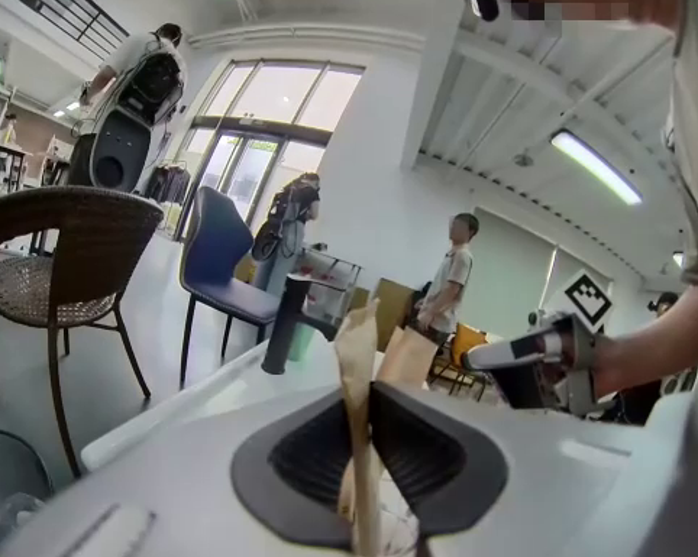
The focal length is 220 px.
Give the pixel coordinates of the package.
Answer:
(358, 389)

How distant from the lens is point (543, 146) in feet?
5.248

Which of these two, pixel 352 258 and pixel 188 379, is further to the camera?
pixel 352 258

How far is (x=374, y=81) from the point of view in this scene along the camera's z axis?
9.452 feet

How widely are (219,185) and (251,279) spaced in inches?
94.44

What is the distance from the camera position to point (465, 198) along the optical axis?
2.826 m

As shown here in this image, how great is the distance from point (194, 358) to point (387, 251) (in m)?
2.490

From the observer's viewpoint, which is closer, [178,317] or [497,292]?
[178,317]

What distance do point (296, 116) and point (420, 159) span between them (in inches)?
90.63

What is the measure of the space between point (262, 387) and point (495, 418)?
1.117 feet

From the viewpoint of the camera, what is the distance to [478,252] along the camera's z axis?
9.423ft

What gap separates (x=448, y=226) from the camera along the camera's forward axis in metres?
2.881

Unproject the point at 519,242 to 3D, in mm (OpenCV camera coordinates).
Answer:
(2586, -556, 2796)

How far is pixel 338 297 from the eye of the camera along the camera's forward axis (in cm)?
250.7

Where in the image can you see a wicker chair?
(57, 274)

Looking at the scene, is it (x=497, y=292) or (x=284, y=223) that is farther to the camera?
(x=497, y=292)

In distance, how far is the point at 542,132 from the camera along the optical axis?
143.8cm

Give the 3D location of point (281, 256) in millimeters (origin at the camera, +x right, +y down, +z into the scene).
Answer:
(-680, -219, 2164)

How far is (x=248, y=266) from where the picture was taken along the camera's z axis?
2.352 meters
